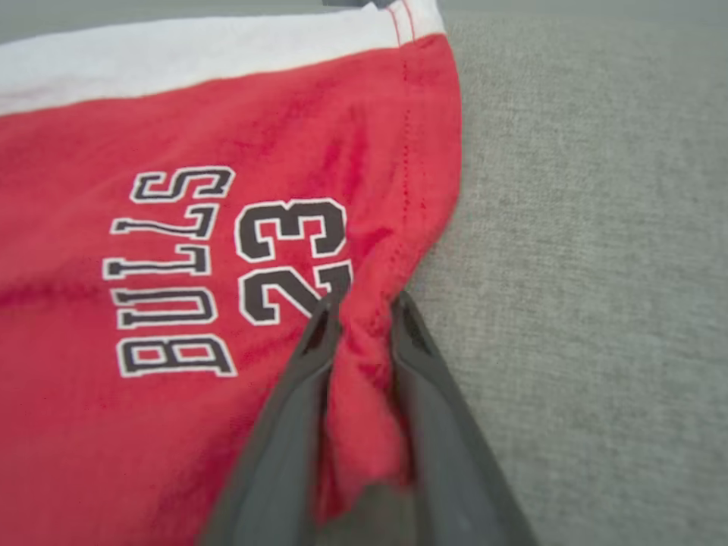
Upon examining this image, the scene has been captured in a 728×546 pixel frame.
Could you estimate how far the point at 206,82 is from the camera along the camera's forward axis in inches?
4.86

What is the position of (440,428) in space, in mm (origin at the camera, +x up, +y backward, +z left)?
(-26, -63, -13)

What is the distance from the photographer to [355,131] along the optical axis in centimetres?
11.0

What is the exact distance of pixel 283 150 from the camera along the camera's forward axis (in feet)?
0.359

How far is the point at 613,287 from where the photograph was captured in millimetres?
93

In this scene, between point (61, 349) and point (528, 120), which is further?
point (528, 120)

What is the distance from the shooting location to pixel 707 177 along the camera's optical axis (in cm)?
10.8

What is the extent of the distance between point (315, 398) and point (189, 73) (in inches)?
4.68

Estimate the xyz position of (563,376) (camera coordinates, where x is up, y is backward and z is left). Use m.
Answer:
(-0.023, -0.084, -0.044)

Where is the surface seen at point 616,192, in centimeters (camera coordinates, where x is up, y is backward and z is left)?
(2.3, -10.7, -7.1)

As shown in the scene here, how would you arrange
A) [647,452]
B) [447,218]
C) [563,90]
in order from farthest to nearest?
[563,90] > [447,218] > [647,452]

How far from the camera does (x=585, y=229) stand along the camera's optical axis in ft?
0.333

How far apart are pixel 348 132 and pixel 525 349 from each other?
0.076 meters

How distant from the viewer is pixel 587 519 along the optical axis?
72 mm

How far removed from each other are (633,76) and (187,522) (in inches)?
7.35

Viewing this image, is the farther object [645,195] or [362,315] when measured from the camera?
[645,195]

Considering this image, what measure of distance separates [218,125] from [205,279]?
1.99 inches

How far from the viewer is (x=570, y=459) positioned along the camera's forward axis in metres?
0.077

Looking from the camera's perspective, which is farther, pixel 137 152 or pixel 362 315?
pixel 137 152

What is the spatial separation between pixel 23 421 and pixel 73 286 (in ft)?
0.107

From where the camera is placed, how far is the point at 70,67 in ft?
0.417

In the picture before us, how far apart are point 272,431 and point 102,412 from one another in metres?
0.046

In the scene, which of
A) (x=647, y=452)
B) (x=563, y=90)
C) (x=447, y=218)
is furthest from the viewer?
(x=563, y=90)
